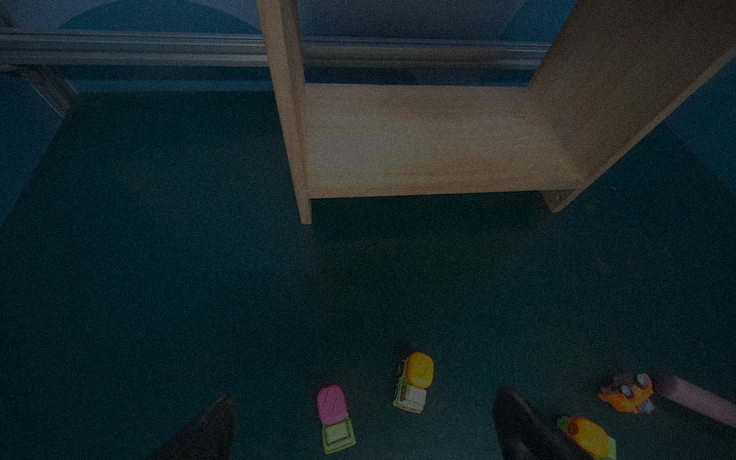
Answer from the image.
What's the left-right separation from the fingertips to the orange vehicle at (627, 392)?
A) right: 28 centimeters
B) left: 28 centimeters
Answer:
A) right: 28 centimeters
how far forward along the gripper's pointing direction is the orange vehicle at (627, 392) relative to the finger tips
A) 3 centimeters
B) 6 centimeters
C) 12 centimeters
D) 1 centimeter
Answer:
C) 12 centimeters
